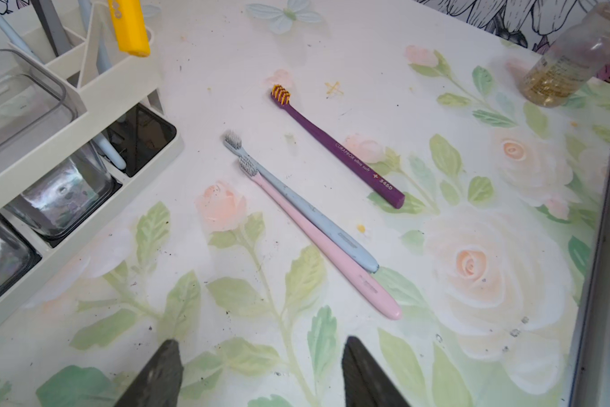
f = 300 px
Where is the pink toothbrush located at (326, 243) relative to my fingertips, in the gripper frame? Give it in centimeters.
5.4 centimetres right, 7.0 centimetres down, 14.9 centimetres forward.
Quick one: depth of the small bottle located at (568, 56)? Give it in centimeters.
32.5 centimetres.
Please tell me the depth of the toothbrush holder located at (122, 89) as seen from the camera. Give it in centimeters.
21.0 centimetres.
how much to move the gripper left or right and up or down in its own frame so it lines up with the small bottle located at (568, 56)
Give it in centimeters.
33.0 centimetres right, 5.9 centimetres up.
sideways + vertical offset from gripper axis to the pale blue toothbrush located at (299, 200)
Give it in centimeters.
3.3 centimetres right, 5.0 centimetres down.
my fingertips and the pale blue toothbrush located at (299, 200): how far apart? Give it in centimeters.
19.4 centimetres.
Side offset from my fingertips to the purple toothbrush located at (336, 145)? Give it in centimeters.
7.6 centimetres right.
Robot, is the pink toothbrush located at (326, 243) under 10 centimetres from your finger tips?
No.
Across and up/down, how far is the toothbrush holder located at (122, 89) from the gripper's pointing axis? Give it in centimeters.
9.8 centimetres left, 5.0 centimetres up.
